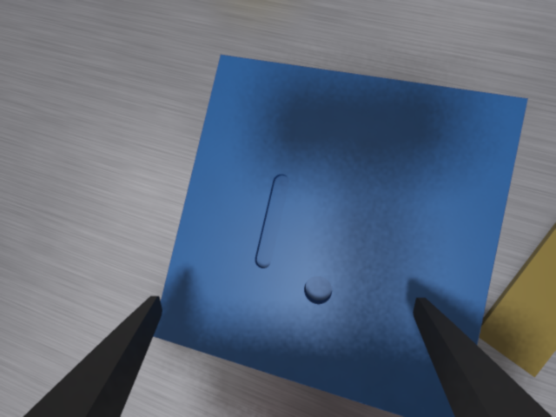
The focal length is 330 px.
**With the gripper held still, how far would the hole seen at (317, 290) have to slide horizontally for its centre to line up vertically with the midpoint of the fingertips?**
1.1 centimetres.

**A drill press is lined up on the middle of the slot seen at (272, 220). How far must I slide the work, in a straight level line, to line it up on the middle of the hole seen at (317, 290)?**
3.6 centimetres.

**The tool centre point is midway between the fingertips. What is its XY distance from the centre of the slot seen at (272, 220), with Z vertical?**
3.3 centimetres.

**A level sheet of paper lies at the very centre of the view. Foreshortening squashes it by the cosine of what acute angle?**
10°.

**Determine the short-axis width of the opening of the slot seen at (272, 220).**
0.8 centimetres.

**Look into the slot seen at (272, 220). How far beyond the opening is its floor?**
0.4 centimetres.

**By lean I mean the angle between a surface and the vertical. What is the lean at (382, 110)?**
90°.

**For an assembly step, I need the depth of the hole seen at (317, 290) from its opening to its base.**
0.9 centimetres.

